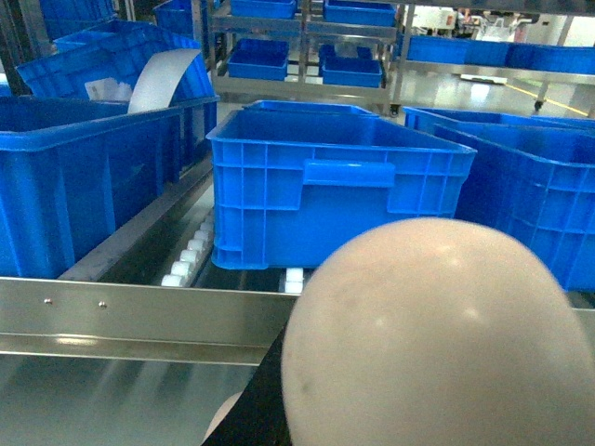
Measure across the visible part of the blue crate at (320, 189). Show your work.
Actual size ~ 30.3 cm
Edges: (215, 189), (459, 189)
Apparent size = 459 - 215 = 244 px
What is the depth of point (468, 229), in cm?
8.3
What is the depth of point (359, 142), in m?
0.862
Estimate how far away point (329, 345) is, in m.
0.074
